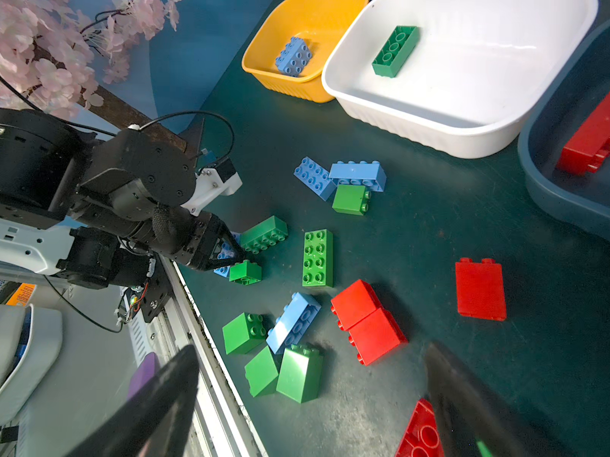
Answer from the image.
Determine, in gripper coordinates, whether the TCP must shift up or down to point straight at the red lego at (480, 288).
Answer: down
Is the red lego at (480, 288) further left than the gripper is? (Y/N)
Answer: N
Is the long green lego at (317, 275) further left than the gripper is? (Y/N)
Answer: N
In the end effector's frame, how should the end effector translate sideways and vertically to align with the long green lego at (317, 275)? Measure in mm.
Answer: right by 17 mm / down by 109 mm
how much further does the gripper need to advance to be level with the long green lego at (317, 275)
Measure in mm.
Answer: 172 mm
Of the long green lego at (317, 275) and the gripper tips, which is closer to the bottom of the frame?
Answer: the gripper tips
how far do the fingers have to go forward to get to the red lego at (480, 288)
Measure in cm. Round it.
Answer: 9 cm
